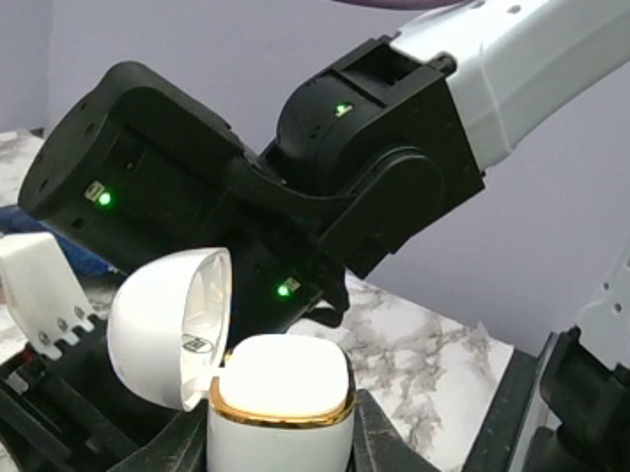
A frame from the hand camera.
| lens-to-surface at (227, 379) distance | 11 cm. |
| sensor-to-surface at (154, 338) distance | 12 cm. |
| the surface at (356, 343) camera range | 67 cm. |
| the surface at (30, 448) distance to camera | 29 cm. |
| the surface at (358, 418) distance from viewpoint | 12 cm. |
| the surface at (275, 89) camera range | 85 cm. |
